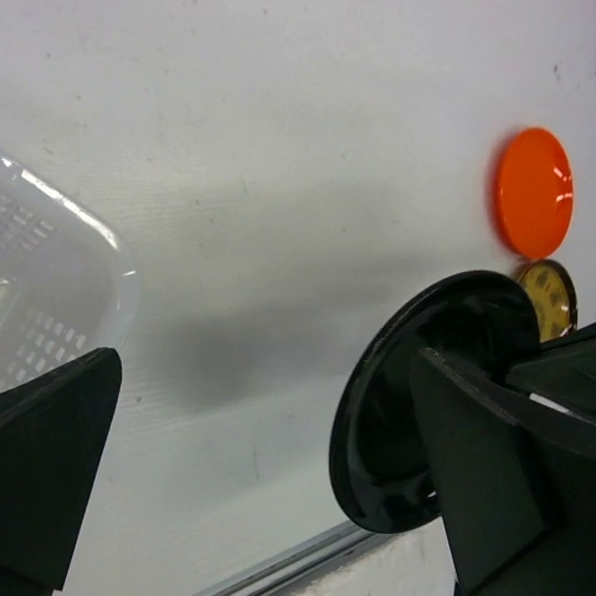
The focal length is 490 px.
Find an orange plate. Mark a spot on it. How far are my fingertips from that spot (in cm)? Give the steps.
Where the fingertips would meet: pixel (263, 358), depth ≈ 14.9 cm
Orange plate: pixel (534, 198), depth ≈ 56.6 cm
Ahead = object depth - fingertip depth = 56.6 - 14.9 = 41.7 cm
Right of the fingertips ≈ 30.2 cm
Down from the fingertips ≈ -14.2 cm
Distance = √(ahead² + right² + down²) = √(41.7² + 30.2² + (-14.2)²) = 53.4 cm
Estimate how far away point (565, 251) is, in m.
0.62
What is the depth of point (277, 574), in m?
0.41
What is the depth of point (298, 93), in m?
0.39
